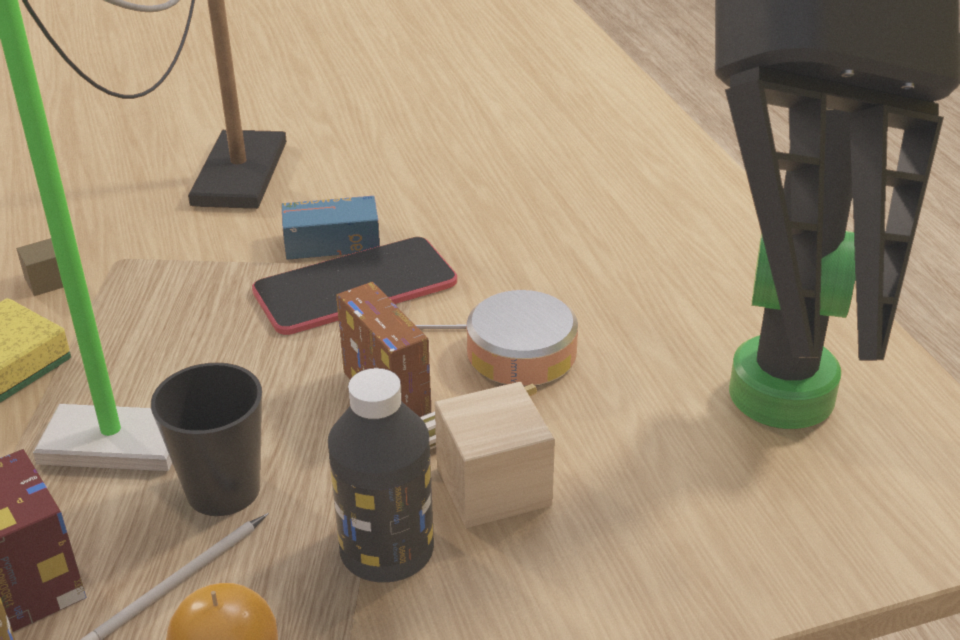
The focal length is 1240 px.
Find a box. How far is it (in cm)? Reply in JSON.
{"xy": [384, 343], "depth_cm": 85.6}
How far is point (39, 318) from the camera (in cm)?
95.8
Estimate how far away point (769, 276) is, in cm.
83.1
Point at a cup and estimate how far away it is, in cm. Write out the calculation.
Position in the image: (220, 453)
Edges: (205, 363), (205, 514)
Apparent size = 514 − 363 = 151 px
Actual size ≈ 10.0 cm
Distance = focal length × actual size / apparent size = 1240 × 10.0 / 151 = 82.1 cm
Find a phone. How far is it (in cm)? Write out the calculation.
Position in the image: (321, 281)
Edges: (263, 309), (445, 260)
Apparent size = √((445 − 263)² + (309 − 260)²) = 188 px
Actual size ≈ 16.0 cm
Distance = focal length × actual size / apparent size = 1240 × 16.0 / 188 = 105.5 cm
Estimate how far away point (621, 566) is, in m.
0.792
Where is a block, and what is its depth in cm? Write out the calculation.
Position in the image: (40, 267)
Edges: (33, 243), (46, 292)
Apparent size = √((46 − 33)² + (292 − 243)²) = 51 px
Actual size ≈ 4.2 cm
Distance = focal length × actual size / apparent size = 1240 × 4.2 / 51 = 102.1 cm
